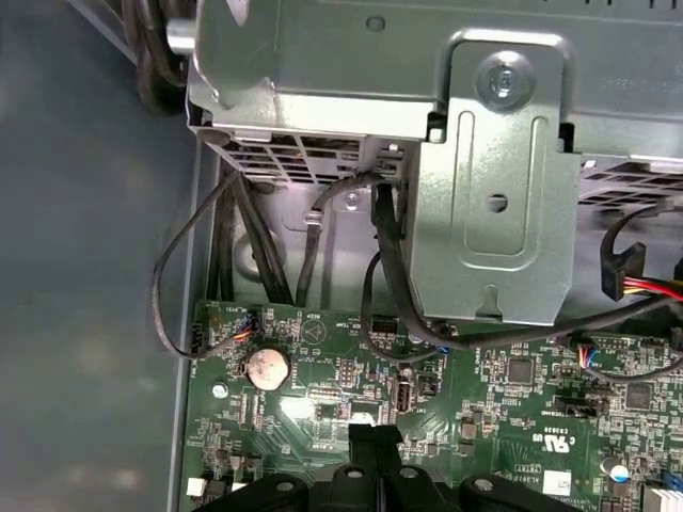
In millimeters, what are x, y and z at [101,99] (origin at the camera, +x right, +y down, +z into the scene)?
(-74, -50, 130)

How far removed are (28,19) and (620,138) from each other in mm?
165

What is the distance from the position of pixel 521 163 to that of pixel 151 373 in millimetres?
161

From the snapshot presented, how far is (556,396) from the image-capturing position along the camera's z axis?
205 mm

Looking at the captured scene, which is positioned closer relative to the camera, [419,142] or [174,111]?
[419,142]

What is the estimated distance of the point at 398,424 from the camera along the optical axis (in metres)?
0.207

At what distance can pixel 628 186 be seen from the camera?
0.165 m

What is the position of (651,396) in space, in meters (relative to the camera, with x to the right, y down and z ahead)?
(0.152, 0.065, 0.203)

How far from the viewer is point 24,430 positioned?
107 mm

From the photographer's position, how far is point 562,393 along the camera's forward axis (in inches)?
8.08

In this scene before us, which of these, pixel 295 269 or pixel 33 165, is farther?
pixel 295 269

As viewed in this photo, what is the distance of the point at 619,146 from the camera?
0.420 ft

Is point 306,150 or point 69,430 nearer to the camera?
point 69,430

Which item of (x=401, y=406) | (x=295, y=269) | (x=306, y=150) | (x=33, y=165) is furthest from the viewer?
(x=295, y=269)

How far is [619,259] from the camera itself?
0.164 m

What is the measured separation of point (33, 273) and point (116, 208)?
0.135 ft

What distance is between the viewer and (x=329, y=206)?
0.733 feet

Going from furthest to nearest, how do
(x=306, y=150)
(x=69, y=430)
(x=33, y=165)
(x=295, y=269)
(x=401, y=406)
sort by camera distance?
(x=295, y=269), (x=401, y=406), (x=306, y=150), (x=69, y=430), (x=33, y=165)

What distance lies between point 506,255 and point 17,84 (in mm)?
134

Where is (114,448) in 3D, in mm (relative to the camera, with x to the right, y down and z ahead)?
(-82, 68, 152)

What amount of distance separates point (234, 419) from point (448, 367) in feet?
0.358

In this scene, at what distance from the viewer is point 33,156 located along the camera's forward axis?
105 millimetres

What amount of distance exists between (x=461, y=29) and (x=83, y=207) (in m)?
0.125
